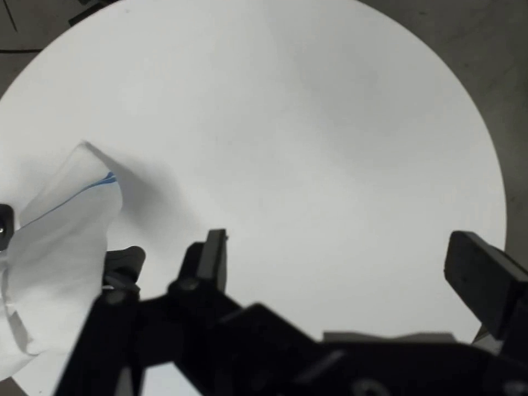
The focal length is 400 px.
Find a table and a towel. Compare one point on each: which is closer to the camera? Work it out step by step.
Table: pixel (291, 120), depth: about 61.8 cm
Towel: pixel (60, 264), depth: about 41.5 cm
Compare the depths: 41.5 < 61.8
Answer: towel
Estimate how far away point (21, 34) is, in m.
1.225
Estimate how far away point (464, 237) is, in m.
0.150
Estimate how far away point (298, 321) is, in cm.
72.5
